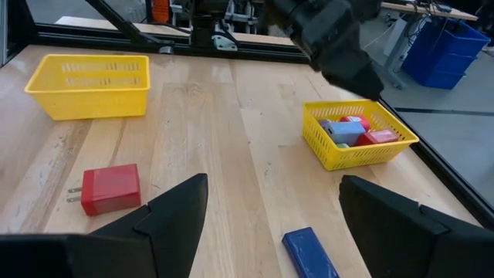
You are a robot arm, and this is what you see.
is the red plug-like block @ x=110, y=194 too far away for the fingertips if they can only reach 9 cm? Return a boolean.

True

In the photo, does the blue block @ x=309, y=258 need to be moved right or left to come in line with the stationary gripper?

Left.

